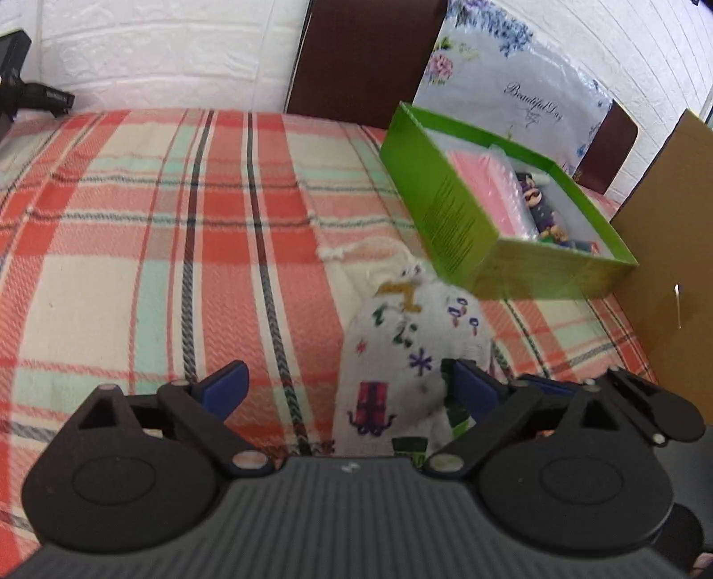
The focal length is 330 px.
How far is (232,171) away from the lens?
10.53 inches

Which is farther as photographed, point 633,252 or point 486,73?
point 486,73

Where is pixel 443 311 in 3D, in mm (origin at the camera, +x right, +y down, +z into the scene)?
(43, 11, 146)

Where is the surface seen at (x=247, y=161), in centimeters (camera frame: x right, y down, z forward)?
(-9.3, -11.7, 28.3)

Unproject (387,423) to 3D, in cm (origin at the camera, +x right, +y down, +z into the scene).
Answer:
(1.6, 5.5, 12.8)

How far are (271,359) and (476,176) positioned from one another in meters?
0.223

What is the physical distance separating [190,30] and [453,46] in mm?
343

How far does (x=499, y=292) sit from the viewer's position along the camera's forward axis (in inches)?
9.64

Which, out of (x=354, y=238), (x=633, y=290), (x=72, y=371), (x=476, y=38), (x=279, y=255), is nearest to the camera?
(x=72, y=371)

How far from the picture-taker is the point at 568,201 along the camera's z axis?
383mm

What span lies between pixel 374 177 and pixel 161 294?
23.0cm

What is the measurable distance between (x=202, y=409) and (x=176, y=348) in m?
0.094

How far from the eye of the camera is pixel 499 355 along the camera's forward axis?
0.215m

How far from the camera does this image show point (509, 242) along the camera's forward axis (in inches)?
7.63

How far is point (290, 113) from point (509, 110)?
1.179 feet

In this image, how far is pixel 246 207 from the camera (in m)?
0.241

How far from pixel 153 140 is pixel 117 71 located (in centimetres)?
16.0

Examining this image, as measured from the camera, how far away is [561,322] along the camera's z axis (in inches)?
10.52

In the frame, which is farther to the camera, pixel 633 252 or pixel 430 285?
pixel 633 252

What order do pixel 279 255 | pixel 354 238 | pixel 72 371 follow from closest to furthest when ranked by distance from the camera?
1. pixel 72 371
2. pixel 279 255
3. pixel 354 238

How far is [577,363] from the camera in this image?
0.782ft

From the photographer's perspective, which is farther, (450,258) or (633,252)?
(633,252)

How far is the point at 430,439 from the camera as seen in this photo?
0.422 feet
